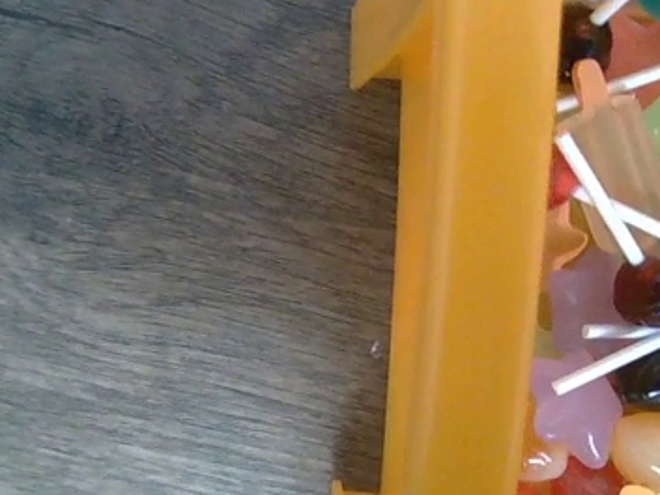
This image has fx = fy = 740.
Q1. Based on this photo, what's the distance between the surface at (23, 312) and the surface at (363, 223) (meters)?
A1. Somewhere around 0.068 m.

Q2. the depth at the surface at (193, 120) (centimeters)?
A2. 14.0 cm or so.

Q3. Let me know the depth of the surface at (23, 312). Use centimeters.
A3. Maybe 13.9 cm.

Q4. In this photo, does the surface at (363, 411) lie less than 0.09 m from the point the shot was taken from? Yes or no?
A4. No.

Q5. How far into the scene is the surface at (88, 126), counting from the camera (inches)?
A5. Around 5.4 in.

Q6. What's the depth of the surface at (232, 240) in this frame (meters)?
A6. Roughly 0.142 m from the viewpoint.

